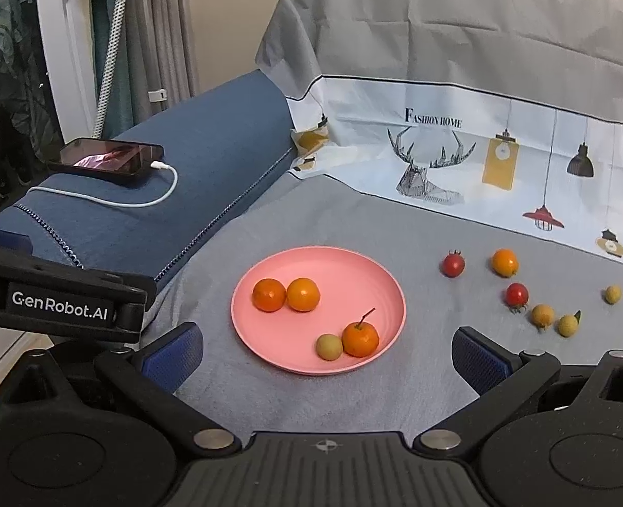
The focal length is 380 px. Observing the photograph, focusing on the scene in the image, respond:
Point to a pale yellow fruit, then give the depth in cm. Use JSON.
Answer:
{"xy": [328, 348], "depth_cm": 39.3}

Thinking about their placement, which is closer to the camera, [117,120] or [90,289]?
[90,289]

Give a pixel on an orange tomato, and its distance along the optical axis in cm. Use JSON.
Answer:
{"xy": [505, 263], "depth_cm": 48.5}

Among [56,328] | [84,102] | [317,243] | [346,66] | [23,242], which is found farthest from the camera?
[84,102]

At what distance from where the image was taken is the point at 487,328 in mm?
427

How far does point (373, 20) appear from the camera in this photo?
0.67 meters

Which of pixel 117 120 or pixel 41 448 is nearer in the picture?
pixel 41 448

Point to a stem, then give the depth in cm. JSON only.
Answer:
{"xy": [364, 316], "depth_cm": 43.7}

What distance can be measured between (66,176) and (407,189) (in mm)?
550

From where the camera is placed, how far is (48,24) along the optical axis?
2.577ft

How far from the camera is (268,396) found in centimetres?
36.9

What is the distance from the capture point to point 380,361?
15.74 inches

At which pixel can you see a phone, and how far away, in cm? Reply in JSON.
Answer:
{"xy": [113, 155], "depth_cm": 42.9}

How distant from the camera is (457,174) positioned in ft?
2.27

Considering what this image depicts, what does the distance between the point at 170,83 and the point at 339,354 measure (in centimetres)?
97.0

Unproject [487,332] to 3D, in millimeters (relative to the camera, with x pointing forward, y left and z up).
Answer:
(421, -210, -96)

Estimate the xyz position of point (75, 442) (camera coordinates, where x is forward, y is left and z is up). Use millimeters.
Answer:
(51, 41, -33)

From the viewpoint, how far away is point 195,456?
0.184 ft

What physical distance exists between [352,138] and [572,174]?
0.46 metres

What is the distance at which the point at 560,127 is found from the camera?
0.61m

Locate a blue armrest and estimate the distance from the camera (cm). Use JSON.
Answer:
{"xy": [187, 185], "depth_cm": 48.1}

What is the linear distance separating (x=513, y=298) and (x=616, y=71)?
1.782 ft

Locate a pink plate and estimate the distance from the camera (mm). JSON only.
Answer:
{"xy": [356, 263], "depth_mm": 499}
